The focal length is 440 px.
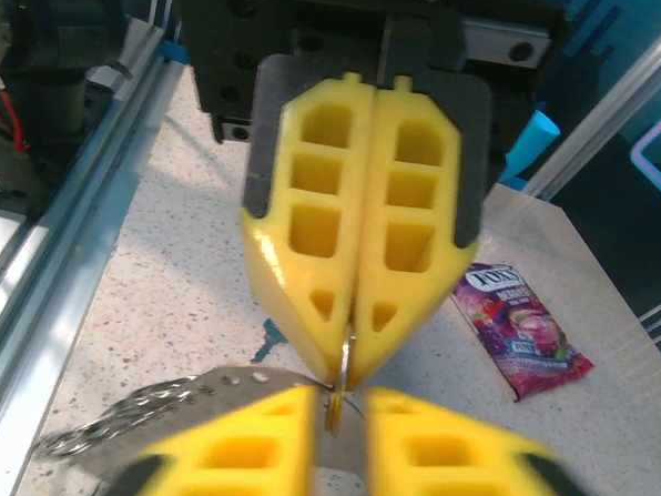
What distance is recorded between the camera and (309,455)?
0.254ft

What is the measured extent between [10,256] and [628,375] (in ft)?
2.127

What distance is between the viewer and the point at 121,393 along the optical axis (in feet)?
0.877

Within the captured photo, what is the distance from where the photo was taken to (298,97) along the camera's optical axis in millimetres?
94

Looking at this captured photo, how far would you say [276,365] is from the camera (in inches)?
12.92

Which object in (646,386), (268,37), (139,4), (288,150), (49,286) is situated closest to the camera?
(288,150)

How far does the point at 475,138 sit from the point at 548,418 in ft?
1.343

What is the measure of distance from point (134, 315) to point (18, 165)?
159mm

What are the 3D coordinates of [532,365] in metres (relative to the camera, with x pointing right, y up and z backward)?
(0.196, -0.114, -0.417)

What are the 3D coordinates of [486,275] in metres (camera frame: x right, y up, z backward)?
(0.176, -0.031, -0.487)

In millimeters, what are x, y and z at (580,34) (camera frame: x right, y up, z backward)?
(394, 336, -673)

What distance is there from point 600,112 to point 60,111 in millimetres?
811

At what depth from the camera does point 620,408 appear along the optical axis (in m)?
0.472

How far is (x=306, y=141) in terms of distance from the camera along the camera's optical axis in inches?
3.76

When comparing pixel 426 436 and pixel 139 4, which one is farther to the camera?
pixel 139 4

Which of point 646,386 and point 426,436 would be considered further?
point 646,386

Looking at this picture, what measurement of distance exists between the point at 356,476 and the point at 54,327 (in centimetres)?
22.4

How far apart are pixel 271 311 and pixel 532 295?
1.557 ft

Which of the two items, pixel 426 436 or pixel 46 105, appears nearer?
pixel 426 436

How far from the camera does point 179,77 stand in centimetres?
57.2

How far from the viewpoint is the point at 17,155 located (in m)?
0.344

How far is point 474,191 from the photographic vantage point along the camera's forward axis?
0.305 feet

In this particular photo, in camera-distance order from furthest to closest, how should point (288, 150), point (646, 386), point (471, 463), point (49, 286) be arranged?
point (646, 386)
point (49, 286)
point (288, 150)
point (471, 463)
